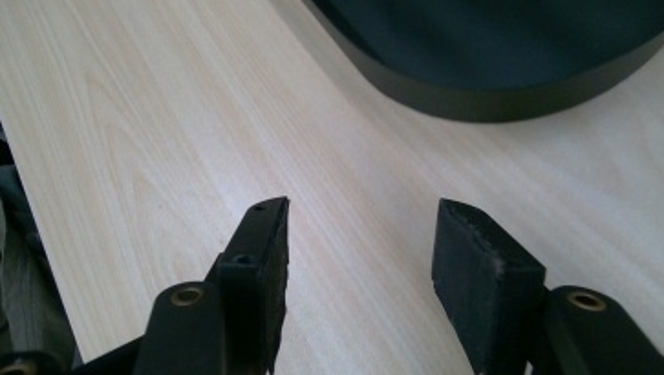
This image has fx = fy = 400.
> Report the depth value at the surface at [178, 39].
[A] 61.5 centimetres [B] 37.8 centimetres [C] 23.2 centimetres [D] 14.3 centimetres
C
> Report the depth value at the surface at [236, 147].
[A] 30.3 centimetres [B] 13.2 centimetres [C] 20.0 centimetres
C
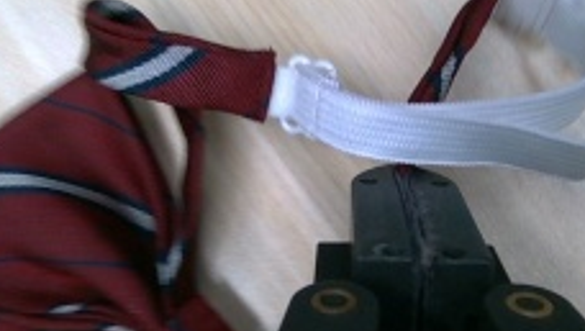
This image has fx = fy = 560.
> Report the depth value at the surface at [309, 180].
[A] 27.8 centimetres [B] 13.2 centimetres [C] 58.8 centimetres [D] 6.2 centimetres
B
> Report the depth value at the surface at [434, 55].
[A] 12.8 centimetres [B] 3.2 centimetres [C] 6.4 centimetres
A
